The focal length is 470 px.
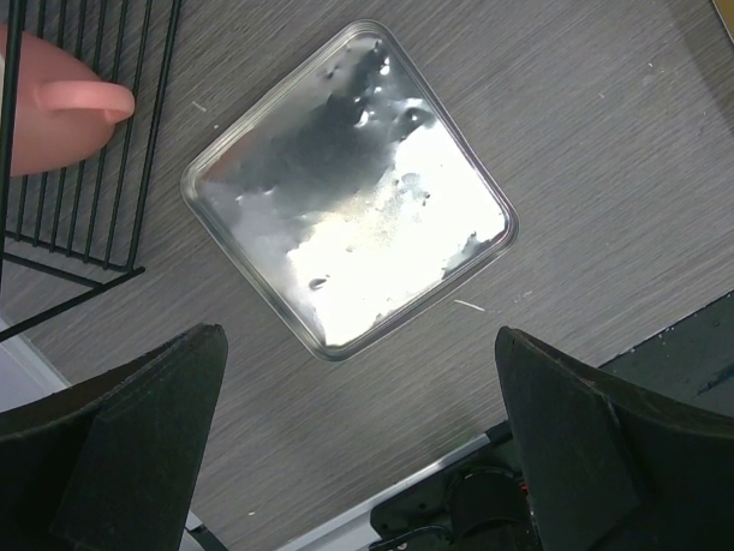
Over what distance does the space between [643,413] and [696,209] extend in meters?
0.317

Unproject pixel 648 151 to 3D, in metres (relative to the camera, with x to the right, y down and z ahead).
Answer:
(0.192, -0.084, 0.317)

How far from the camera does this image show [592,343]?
0.358 meters

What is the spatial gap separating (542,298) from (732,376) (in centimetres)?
15.9

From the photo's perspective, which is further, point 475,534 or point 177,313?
point 177,313

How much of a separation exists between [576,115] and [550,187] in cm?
5.0

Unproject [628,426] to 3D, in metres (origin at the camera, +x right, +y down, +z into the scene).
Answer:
(0.042, 0.025, 0.076)

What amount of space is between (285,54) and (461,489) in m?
0.351

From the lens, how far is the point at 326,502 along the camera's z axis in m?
0.415

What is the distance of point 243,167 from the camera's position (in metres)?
0.339

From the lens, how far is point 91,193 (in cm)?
35.0

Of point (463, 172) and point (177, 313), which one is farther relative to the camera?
point (177, 313)

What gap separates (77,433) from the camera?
0.240 feet

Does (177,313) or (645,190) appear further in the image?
(177,313)

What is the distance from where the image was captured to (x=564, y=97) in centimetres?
31.2

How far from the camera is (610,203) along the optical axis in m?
0.329

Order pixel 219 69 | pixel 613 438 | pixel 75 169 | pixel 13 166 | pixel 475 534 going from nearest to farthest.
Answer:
pixel 613 438 → pixel 13 166 → pixel 475 534 → pixel 219 69 → pixel 75 169

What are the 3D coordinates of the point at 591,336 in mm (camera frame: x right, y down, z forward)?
(171, 47, 356)

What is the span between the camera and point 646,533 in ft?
0.237

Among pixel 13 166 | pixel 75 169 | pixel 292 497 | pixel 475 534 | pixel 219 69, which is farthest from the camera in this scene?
pixel 292 497

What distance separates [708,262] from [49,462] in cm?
39.7

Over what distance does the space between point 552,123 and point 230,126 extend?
0.222 m

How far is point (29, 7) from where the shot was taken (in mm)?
317
